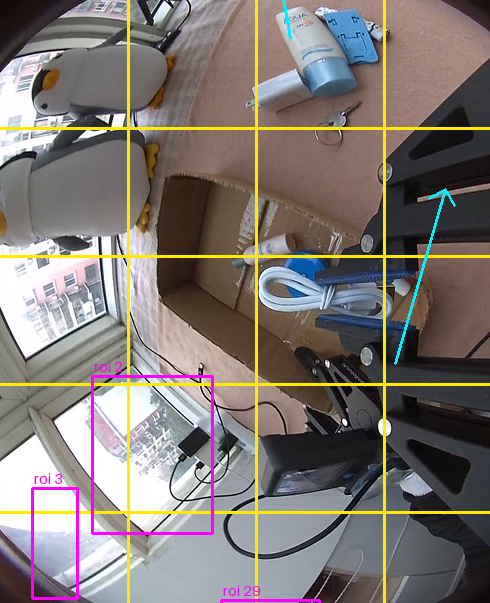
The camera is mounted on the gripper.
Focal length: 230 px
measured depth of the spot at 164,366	50.7 centimetres.
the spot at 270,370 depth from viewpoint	24.9 centimetres.
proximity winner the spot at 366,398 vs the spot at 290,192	The spot at 366,398.
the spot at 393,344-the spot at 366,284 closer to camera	The spot at 393,344.
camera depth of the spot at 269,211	22.4 centimetres.
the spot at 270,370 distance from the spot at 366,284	16.7 centimetres.
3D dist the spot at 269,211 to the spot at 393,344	19.1 centimetres.
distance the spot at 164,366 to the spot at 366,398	48.1 centimetres.
